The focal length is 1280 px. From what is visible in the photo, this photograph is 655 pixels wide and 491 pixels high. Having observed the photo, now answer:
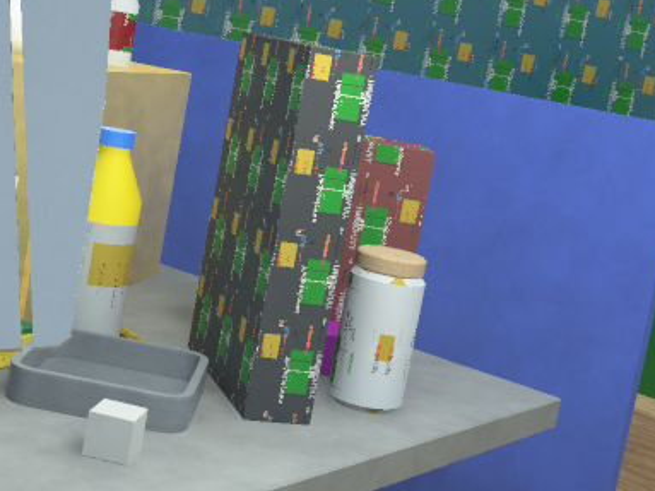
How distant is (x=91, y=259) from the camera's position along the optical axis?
103.6 cm

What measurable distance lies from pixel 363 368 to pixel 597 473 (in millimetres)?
443

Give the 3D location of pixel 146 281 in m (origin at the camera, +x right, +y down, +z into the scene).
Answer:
(-0.195, 0.039, 1.372)

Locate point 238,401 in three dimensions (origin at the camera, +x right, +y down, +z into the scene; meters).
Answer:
(-0.068, 0.118, 0.975)

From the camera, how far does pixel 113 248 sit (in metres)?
1.040

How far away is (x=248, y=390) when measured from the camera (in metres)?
0.956

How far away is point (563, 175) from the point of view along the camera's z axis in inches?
54.15

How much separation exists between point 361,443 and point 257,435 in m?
0.082

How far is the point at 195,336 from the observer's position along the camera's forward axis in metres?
1.114

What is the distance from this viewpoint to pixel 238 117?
107.1cm

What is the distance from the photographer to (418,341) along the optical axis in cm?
148.0

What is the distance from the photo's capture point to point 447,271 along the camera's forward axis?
4.778ft

